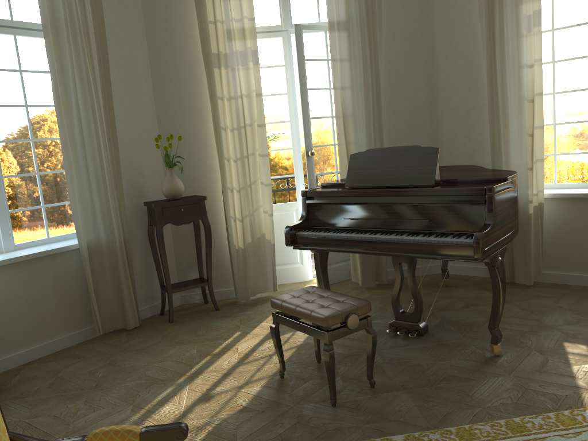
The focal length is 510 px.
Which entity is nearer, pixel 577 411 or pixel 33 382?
pixel 577 411

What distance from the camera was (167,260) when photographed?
514 centimetres

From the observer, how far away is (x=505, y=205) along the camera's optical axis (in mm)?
3283

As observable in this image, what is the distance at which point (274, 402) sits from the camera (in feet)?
10.1

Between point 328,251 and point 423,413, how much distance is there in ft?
4.37

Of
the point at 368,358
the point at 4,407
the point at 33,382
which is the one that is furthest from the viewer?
the point at 33,382

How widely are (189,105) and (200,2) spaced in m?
0.96

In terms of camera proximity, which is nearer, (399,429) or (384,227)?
(399,429)

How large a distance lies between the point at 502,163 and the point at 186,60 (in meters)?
3.19

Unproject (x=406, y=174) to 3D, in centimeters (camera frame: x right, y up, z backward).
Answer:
(79, 32, -356)

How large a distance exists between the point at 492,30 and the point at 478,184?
203 cm

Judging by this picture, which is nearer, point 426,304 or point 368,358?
point 368,358

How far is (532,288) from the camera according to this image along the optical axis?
473cm

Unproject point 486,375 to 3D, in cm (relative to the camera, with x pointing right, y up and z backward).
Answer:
(119, -96, -315)

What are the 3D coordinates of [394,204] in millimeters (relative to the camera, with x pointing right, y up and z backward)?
(707, 115, -3572)

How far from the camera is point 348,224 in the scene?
12.5ft

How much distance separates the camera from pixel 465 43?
4.97m

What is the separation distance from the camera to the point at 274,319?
331cm

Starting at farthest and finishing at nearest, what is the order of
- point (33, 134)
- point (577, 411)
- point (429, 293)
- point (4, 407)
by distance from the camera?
point (429, 293) → point (33, 134) → point (4, 407) → point (577, 411)

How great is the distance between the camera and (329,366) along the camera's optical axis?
2.89 m

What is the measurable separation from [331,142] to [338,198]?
161cm

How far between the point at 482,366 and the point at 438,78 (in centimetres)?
306

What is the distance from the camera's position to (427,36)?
518 cm
